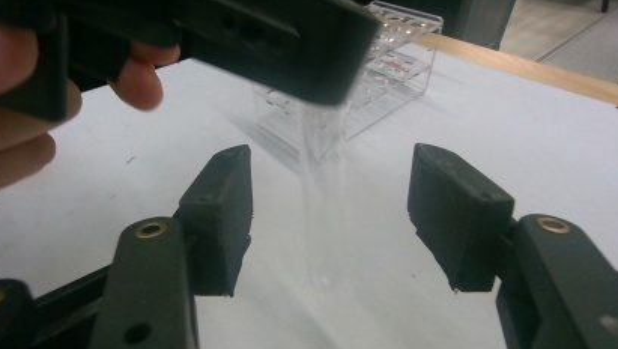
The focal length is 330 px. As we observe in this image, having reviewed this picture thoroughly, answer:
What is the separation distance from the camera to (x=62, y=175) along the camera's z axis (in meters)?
0.257

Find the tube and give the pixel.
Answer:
(325,211)

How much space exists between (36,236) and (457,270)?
25.4 cm

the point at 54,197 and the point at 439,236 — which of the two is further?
the point at 54,197

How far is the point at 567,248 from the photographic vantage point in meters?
0.063

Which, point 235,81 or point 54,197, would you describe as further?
point 235,81

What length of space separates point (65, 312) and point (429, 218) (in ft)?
0.289

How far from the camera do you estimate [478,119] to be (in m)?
0.297

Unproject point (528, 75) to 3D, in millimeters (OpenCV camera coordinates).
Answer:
(268, -120, 396)

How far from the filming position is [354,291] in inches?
7.15

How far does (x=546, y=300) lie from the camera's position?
0.187 feet

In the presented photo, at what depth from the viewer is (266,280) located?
187 millimetres

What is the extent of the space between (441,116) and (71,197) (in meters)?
0.313

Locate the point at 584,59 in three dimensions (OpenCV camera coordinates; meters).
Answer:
(1.571, -0.657, 1.854)

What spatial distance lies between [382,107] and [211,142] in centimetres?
16.2

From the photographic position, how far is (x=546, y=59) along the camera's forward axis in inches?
73.78

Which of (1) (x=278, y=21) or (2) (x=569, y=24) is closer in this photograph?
(1) (x=278, y=21)

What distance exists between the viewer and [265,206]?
9.00 inches
